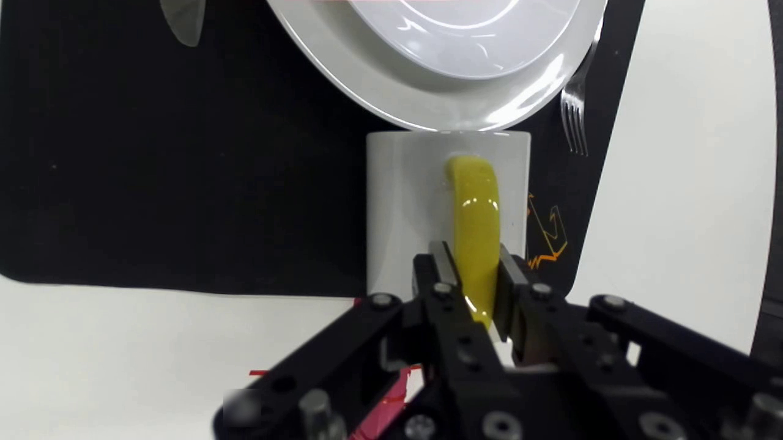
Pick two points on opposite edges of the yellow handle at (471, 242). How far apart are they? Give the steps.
Real span ≈ 1.6 cm
Edge pixels: (453, 244), (499, 240)
Span in pixels = √((499 − 453)² + (244 − 240)²) = 46 px
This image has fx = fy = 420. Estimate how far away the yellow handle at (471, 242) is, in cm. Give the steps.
Depth = focal length × real span ÷ span in pixels = 420 × 1.6 ÷ 46 = 14.6 cm
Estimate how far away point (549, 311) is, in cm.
11.5
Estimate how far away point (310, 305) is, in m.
0.24
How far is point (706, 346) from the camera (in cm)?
10.3
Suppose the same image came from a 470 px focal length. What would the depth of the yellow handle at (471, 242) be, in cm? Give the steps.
Depth = focal length × real span ÷ span in pixels = 470 × 1.6 ÷ 46 = 16.3 cm
